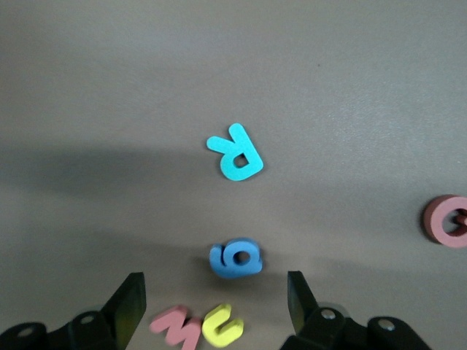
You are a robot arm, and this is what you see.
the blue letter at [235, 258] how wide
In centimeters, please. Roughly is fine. 3 centimeters or so.
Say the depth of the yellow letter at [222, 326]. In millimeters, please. The yellow letter at [222, 326] sits about 197 millimeters away.
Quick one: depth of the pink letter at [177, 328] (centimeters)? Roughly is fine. Approximately 19 centimeters.
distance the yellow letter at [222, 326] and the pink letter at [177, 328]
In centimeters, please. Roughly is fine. Just about 3 centimeters.
